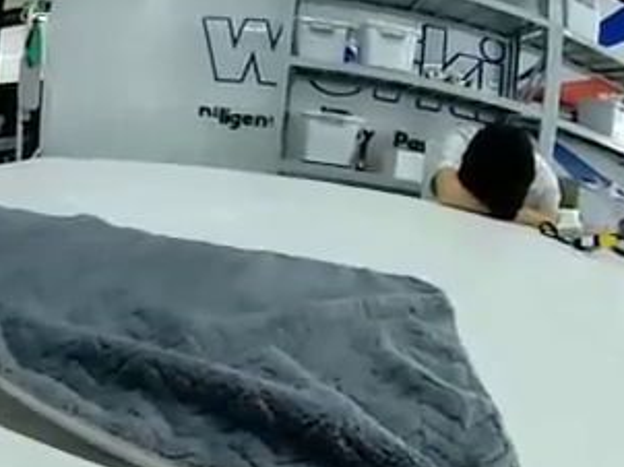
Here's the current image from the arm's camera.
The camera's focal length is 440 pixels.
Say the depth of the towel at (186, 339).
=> about 24.6 centimeters
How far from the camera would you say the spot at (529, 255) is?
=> about 71.0 centimeters
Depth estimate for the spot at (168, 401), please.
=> about 18.9 centimeters
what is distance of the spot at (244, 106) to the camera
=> about 262.2 centimeters
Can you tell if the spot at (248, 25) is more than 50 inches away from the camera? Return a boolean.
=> true
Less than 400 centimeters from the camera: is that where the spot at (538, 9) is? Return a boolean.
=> true
